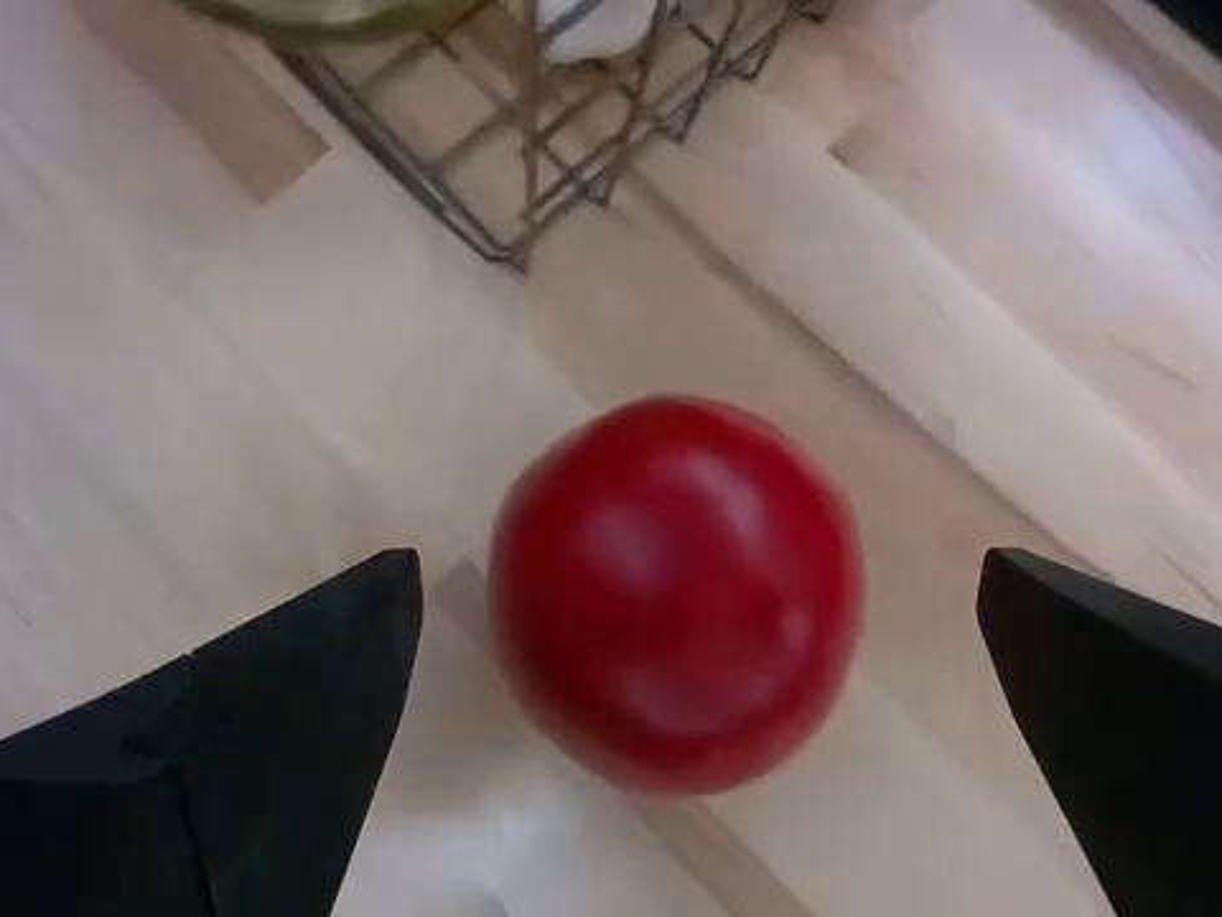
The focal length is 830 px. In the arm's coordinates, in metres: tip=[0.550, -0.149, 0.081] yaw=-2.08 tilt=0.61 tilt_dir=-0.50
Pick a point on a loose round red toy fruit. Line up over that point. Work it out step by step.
Loose round red toy fruit: at (678, 592)
Going straight down, the gripper lands at: (711, 603)
Error right in the picture: about -0.005 m
Error up in the picture: about 0.002 m
Picture right, in the arm's axes = (cos(yaw), sin(yaw)) = (cos(-2.08), sin(-2.08)) = (-0.487, -0.873)
Picture up, in the arm's axes = (-sin(yaw), cos(yaw)) = (0.873, -0.487)
Move = error right * picture right + error up * picture up = -0.005 * (-0.487, -0.873) + 0.002 * (0.873, -0.487) = (0.004, 0.003) m
New position = tip + move = (0.550, -0.149) + (0.004, 0.003) = (0.554, -0.146) m
Distance to move = sqrt(0.004^2 + 0.003^2) = 0.005 m
Lined up to begin with (within 0.02 m)? 0.005 < 0.02, so yes
